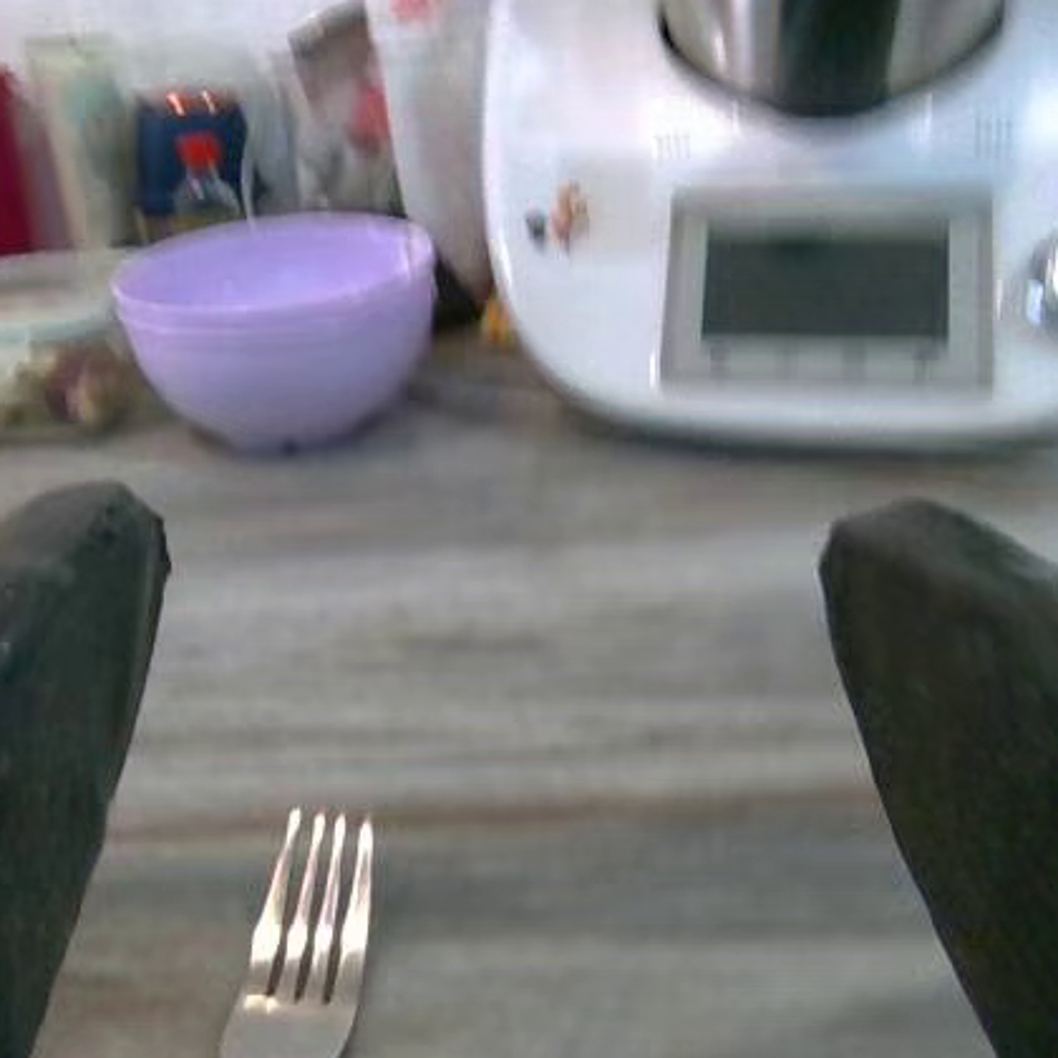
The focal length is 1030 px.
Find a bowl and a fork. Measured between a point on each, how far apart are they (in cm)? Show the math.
Bowl: at (275, 331), depth ~ 40.5 cm
Fork: at (293, 1013), depth ~ 19.4 cm
Difference across the image ~ 16.8 cm
Depth difference = 40.5 - 19.4 = 21.1 cm
Distance = sqrt(difference across the image**2 + depth difference**2) = sqrt(16.8**2 + 21.1**2) = 27.0 cm
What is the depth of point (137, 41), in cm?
66.8
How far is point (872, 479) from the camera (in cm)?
39.1
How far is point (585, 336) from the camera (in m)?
0.424
